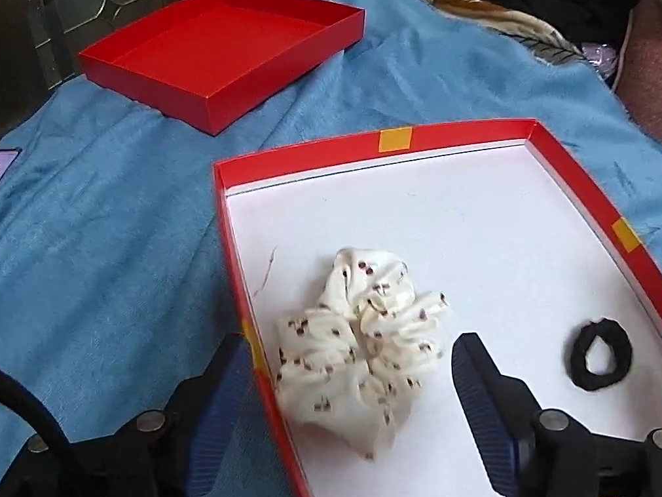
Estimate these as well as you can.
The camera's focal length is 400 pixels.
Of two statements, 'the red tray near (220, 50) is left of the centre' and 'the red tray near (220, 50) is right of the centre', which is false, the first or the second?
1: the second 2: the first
1
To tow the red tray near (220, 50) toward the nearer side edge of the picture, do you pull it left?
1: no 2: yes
2
